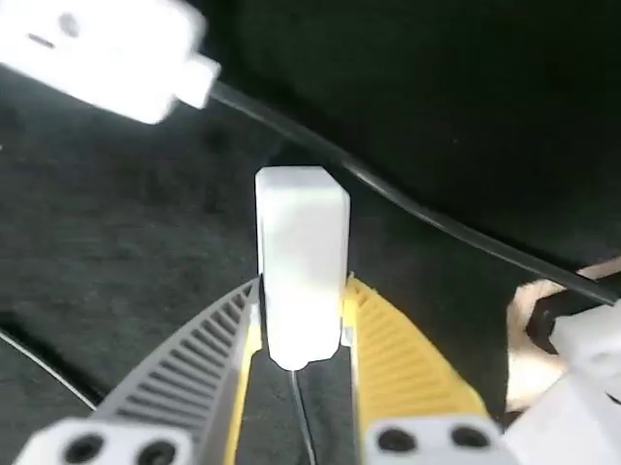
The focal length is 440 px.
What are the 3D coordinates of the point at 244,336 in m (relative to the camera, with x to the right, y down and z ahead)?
(-0.017, 0.026, 0.111)

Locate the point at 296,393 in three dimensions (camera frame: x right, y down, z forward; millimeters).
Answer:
(-6, 70, 193)

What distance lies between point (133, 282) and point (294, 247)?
87 millimetres

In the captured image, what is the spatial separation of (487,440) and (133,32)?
12.8cm

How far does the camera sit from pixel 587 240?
0.534 feet

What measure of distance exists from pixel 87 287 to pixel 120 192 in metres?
0.05

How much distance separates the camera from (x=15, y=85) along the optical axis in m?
0.15

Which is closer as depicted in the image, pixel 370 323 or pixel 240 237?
pixel 370 323

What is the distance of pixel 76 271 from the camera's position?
179 mm

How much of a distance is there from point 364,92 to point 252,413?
0.477 ft

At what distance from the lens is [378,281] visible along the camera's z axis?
6.94 inches

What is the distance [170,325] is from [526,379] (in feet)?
0.50

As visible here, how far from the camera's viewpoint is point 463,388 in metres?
0.09

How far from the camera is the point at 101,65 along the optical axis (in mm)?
124

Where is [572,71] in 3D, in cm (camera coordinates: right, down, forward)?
(8.5, -5.3, 14.1)

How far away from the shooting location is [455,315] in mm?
179

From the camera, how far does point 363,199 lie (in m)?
0.16

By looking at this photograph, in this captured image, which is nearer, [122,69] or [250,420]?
[122,69]

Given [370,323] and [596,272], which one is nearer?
[370,323]

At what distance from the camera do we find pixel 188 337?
0.10 m

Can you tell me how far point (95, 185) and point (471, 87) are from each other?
0.14m
